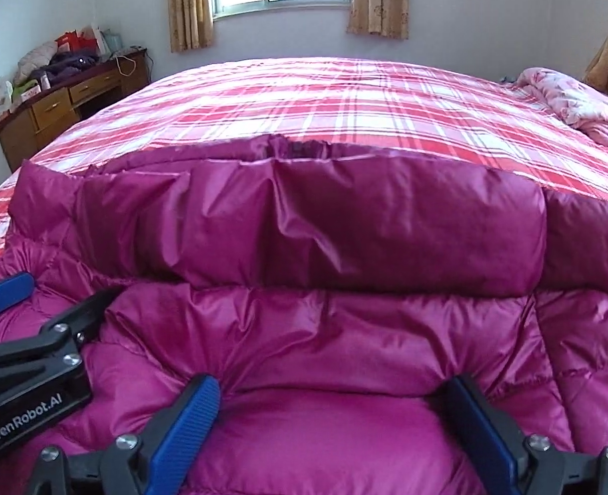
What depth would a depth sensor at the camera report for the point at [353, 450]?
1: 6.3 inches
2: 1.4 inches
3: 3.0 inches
3
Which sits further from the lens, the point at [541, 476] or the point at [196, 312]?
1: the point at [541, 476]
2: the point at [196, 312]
2
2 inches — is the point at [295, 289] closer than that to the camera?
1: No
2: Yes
1
